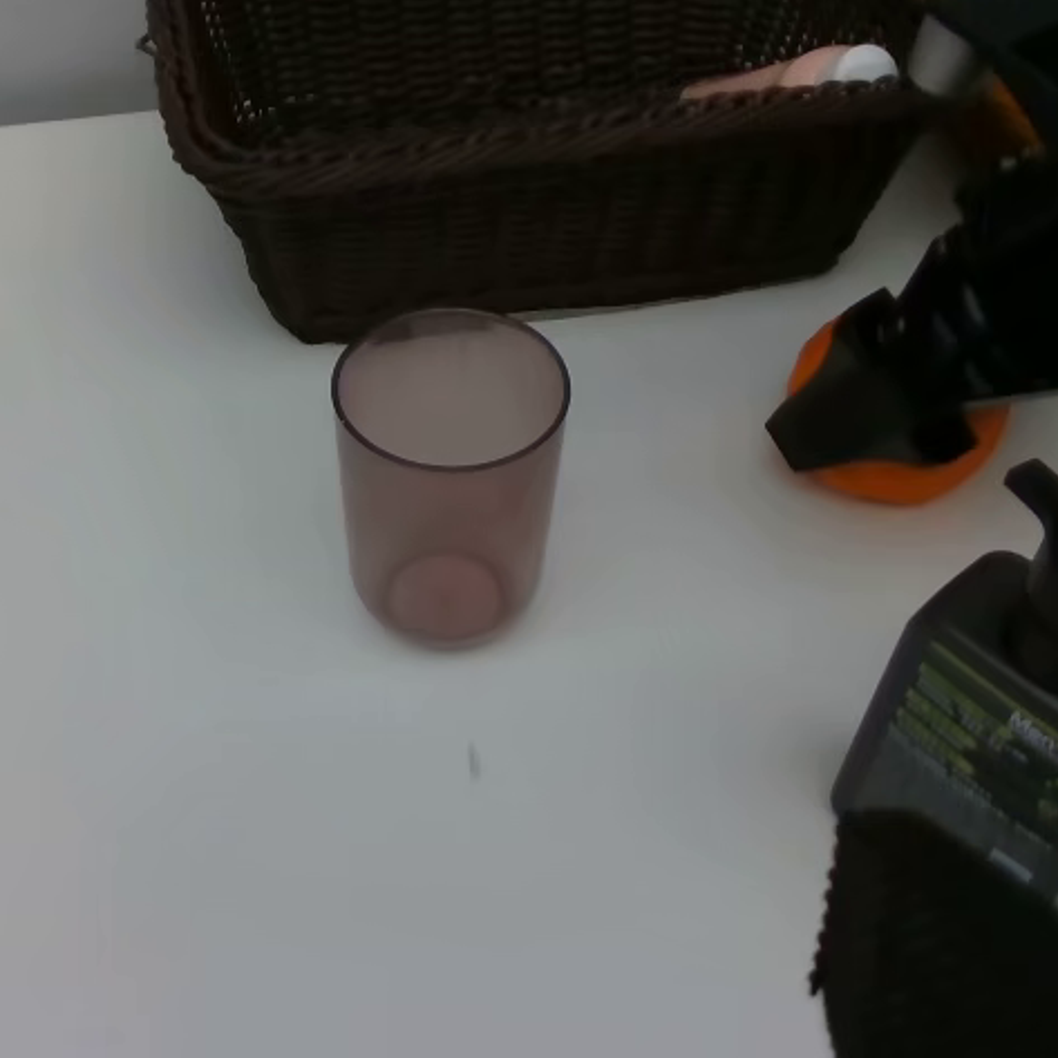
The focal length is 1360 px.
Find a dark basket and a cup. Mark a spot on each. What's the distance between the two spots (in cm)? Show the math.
Dark basket: pixel (405, 146), depth ≈ 46.7 cm
Cup: pixel (450, 397), depth ≈ 42.8 cm
Difference across the image ≈ 9.0 cm
Depth difference = 46.7 - 42.8 = 3.9 cm
Distance = √(difference across the image² + depth difference²) = √(9.0² + 3.9²) = 9.8 cm
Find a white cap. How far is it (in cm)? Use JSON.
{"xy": [864, 63], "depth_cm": 51.2}
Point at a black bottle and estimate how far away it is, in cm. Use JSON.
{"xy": [958, 745], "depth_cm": 34.8}
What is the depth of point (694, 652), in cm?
45.4
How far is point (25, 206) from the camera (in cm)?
62.3
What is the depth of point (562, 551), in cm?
48.3
